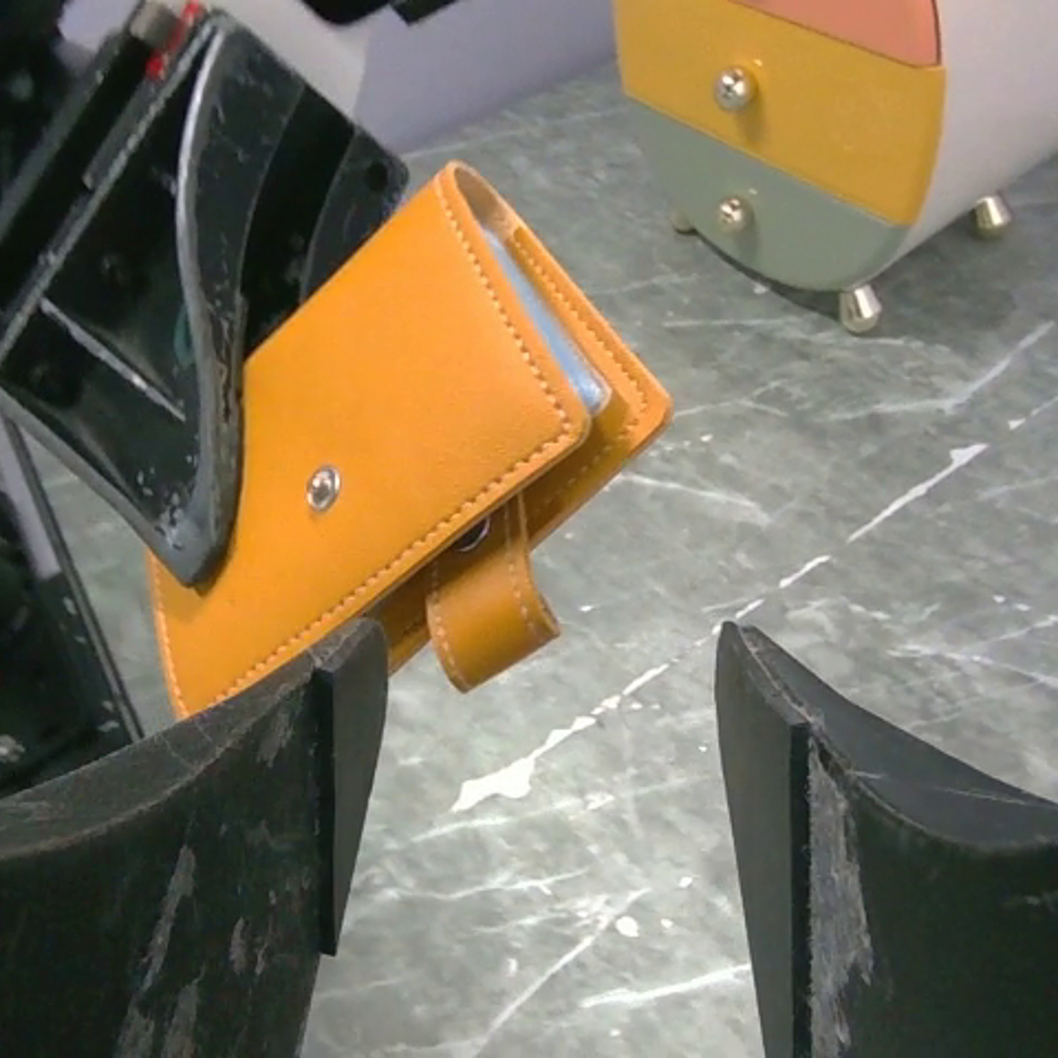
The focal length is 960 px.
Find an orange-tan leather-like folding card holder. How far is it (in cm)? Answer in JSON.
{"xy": [455, 402], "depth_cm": 17.0}
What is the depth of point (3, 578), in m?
0.472
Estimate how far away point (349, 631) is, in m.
0.140
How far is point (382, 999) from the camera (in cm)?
36.7
